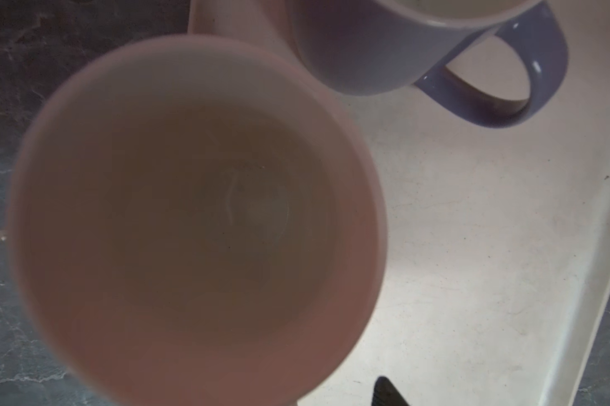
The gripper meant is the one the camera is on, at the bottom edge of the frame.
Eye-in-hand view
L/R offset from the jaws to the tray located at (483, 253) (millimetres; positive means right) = +120
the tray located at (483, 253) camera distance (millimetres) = 179
